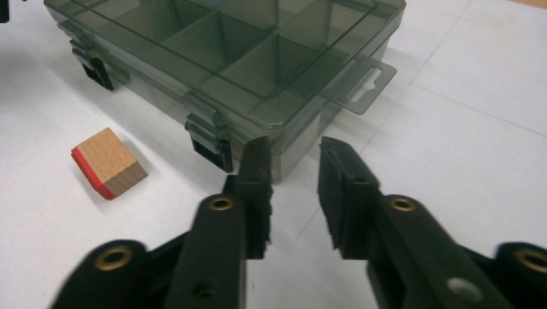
Side to side, the width of the small wooden block @ <111, 168> is about 2.3 centimetres.
The real-world distance between the small wooden block @ <111, 168> and the grey compartment box @ <257, 65> is approximately 9.5 centimetres.
From where the picture was taken, the small wooden block @ <111, 168> is about 14.3 centimetres away.
